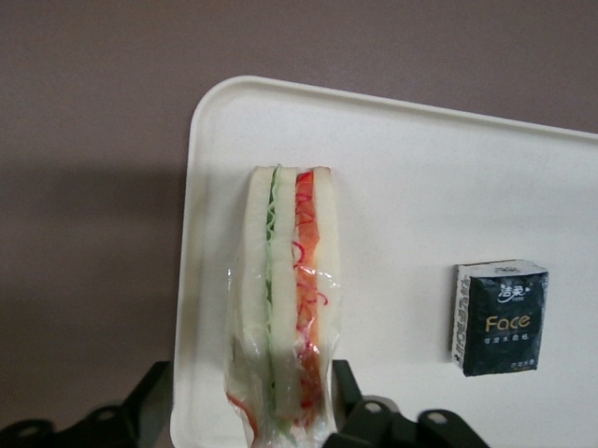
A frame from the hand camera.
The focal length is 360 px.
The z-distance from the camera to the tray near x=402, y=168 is twenty-four centimetres.
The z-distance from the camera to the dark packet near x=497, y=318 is twenty-four centimetres.
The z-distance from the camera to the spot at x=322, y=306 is eighteen centimetres.
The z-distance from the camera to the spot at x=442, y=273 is twenty-five centimetres.
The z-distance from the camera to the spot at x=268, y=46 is twenty-one centimetres.
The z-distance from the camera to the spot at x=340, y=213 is twenty-four centimetres.
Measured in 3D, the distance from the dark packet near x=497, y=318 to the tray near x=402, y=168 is twelve centimetres.
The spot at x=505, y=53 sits twenty-three centimetres from the camera.
